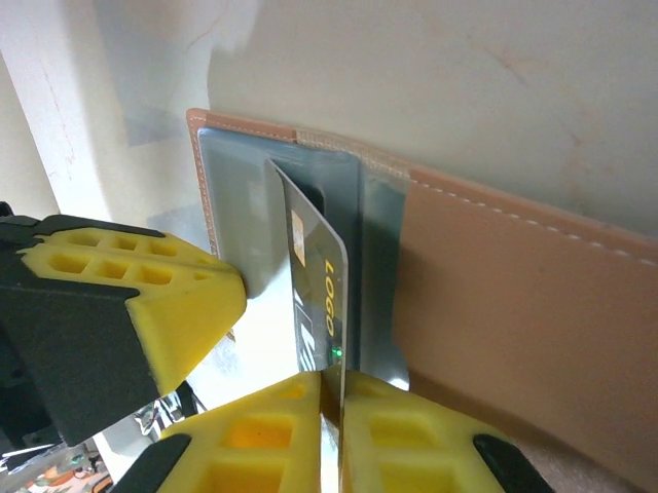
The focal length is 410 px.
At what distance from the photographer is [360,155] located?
97 mm

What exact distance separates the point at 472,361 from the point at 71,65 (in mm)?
300

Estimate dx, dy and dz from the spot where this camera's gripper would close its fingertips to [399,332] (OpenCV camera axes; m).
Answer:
(0.017, -0.011, 0.011)

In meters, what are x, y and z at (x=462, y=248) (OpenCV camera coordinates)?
(0.028, 0.000, 0.084)

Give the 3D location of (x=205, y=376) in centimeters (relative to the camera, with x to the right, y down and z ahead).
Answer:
(-8.1, 8.7, 26.9)

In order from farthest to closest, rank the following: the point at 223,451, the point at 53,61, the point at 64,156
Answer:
1. the point at 64,156
2. the point at 53,61
3. the point at 223,451

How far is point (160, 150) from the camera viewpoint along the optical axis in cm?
19.4

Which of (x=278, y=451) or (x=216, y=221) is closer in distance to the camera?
(x=278, y=451)

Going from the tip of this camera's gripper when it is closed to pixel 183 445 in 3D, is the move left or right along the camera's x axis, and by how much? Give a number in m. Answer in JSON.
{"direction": "left", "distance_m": 0.023}

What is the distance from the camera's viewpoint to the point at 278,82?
111 mm

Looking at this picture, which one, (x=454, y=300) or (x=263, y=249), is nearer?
(x=454, y=300)

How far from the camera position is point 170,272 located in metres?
0.130

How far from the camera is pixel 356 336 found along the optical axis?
117 millimetres

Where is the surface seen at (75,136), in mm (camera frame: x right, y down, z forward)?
(-202, -89, 322)

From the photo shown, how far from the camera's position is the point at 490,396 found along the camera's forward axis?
0.295ft

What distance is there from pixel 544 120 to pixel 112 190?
30.0cm

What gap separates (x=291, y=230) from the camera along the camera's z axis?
0.109 metres

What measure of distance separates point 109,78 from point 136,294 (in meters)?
0.159

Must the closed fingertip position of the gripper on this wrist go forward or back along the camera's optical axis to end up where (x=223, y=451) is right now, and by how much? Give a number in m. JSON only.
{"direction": "back", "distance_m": 0.035}

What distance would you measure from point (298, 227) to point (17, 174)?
0.579 meters

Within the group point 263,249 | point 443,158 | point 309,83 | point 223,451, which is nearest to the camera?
point 223,451

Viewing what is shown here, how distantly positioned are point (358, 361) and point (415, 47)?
0.278ft

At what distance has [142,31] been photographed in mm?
165

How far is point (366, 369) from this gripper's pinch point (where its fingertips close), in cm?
3.0

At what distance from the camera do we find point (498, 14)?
0.211 ft

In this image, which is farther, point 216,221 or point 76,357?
point 216,221

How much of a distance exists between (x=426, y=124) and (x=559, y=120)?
25mm
